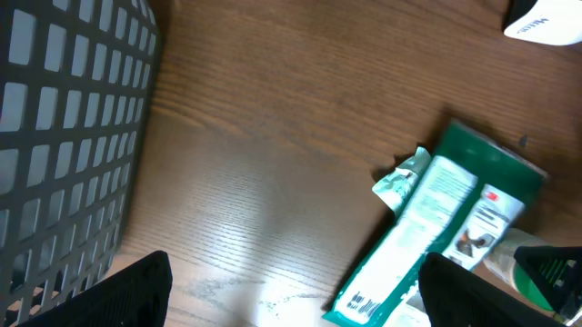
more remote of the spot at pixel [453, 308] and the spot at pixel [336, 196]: spot at pixel [336, 196]
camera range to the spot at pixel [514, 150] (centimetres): 37.9
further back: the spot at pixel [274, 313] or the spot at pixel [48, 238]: spot at pixel [274, 313]
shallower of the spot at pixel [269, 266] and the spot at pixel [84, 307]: spot at pixel [84, 307]
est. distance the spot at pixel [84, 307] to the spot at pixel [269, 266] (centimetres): 35.3
